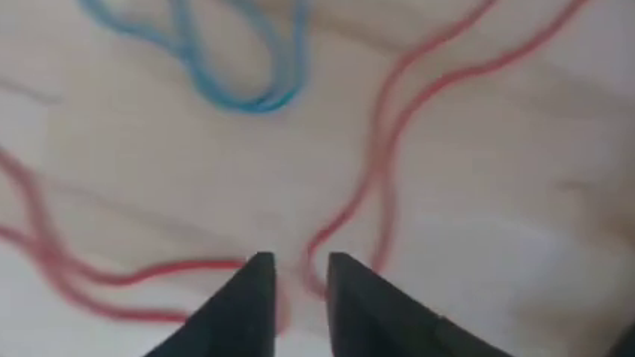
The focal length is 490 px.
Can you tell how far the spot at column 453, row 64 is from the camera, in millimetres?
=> 156 millimetres
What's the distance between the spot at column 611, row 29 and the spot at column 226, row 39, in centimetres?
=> 11.5 centimetres
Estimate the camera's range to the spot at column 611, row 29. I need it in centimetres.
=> 15.7 centimetres
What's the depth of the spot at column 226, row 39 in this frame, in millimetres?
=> 148 millimetres
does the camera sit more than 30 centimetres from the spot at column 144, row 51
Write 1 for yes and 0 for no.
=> 0
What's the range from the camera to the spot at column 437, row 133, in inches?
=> 6.5 inches
